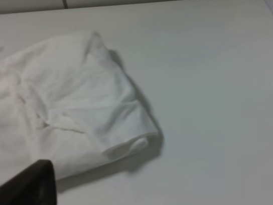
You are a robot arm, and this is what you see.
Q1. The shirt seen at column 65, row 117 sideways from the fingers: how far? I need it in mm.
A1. For the shirt seen at column 65, row 117: 132 millimetres left.

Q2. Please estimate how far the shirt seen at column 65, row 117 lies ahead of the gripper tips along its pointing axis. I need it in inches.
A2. 12.2 inches from the fingertips.

